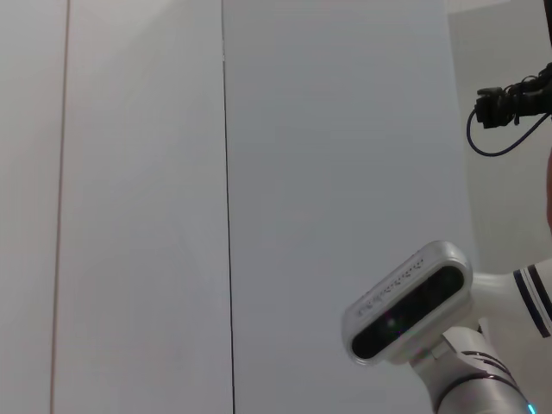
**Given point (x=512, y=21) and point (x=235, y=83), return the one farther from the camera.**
Point (x=512, y=21).

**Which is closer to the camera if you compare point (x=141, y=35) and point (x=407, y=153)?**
Point (x=141, y=35).

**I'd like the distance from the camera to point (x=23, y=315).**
Approx. 45.4 cm.

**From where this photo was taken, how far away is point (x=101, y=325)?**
Approx. 54.6 cm.

